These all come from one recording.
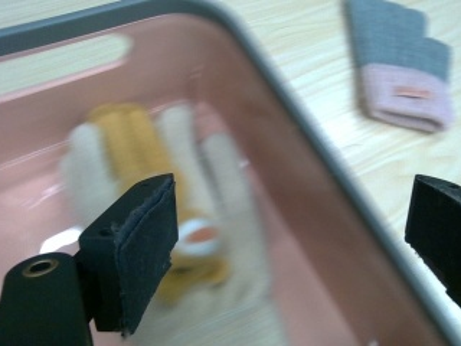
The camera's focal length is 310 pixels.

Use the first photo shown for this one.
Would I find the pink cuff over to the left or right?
Right
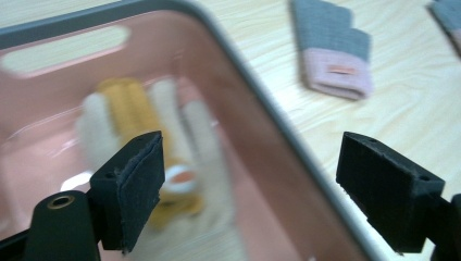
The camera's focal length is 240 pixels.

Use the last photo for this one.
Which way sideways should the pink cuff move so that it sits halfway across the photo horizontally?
Left
